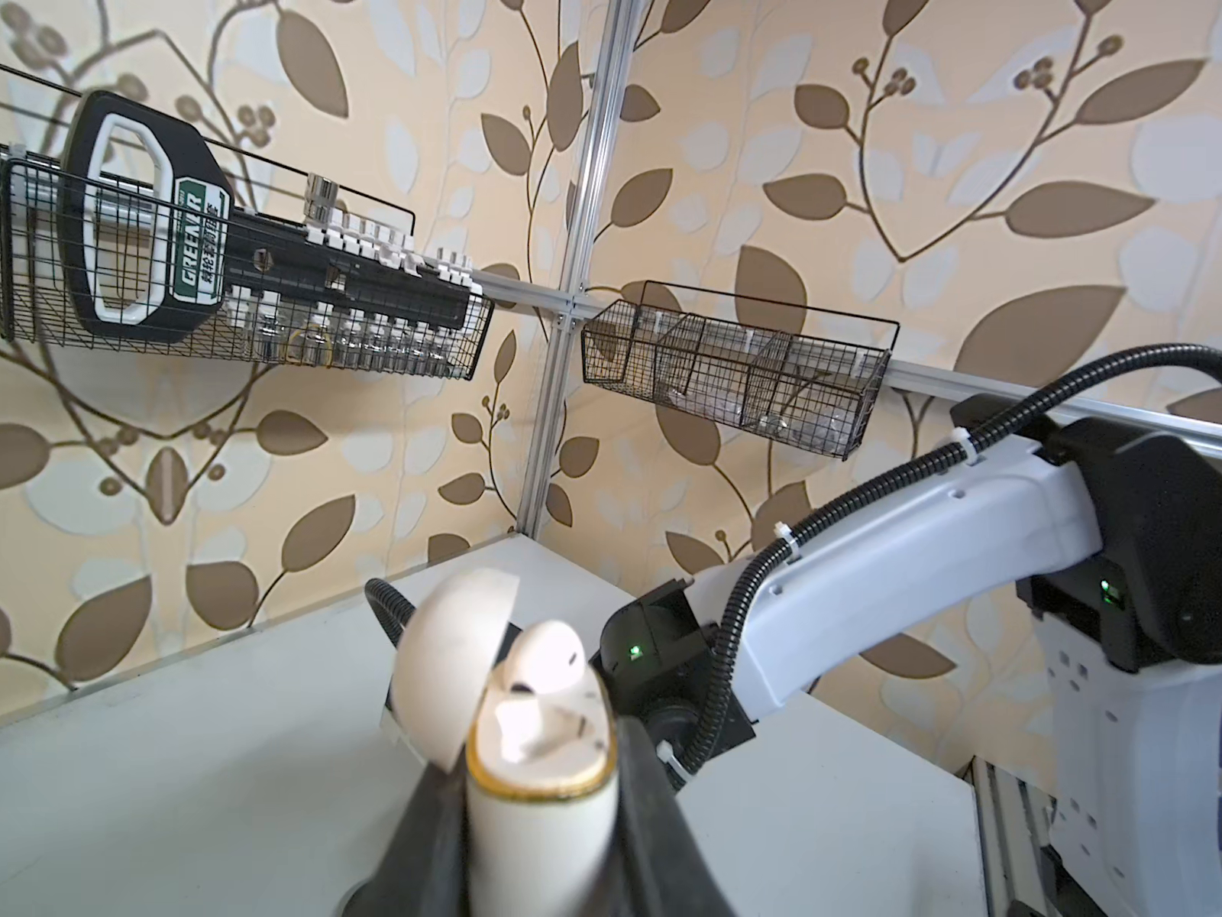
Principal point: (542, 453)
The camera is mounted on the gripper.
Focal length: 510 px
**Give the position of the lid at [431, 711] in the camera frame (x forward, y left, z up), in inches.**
3.0, 0.7, -1.4

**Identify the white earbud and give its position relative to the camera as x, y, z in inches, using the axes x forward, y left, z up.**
3.4, 0.0, -1.2

